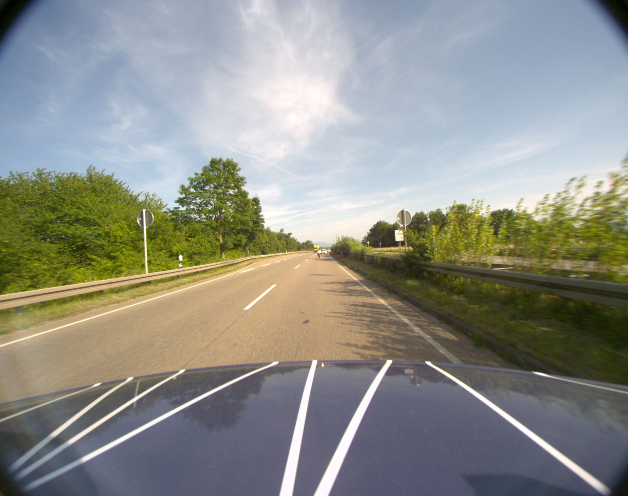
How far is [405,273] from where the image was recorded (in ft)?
28.0

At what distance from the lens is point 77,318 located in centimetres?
572

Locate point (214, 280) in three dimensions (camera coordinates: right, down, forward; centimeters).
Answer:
(-581, 171, 1272)

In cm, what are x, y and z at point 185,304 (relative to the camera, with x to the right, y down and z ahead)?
(-421, 175, 717)

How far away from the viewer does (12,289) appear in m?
7.54

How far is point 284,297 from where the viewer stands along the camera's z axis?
7.67 metres

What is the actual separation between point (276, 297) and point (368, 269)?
24.0 feet

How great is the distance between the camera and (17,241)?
678cm

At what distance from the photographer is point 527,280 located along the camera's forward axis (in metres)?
3.98

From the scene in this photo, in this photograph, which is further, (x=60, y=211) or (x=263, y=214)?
(x=263, y=214)

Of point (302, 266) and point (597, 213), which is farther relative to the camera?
point (302, 266)

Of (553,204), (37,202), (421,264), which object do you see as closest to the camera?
(553,204)

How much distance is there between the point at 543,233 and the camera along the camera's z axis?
361 cm

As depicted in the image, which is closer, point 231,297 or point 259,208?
point 231,297

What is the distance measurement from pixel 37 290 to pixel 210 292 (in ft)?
19.0

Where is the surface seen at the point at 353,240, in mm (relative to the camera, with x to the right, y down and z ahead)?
(4944, -1316, 28236)

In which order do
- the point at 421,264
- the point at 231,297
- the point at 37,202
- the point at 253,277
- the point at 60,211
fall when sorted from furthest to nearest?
1. the point at 60,211
2. the point at 37,202
3. the point at 253,277
4. the point at 231,297
5. the point at 421,264

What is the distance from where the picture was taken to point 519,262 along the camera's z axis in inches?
160

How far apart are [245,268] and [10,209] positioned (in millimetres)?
13156

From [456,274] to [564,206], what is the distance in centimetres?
283

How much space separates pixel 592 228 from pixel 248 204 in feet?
72.1

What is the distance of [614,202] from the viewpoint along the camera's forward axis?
2.92 m

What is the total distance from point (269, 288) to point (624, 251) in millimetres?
8985
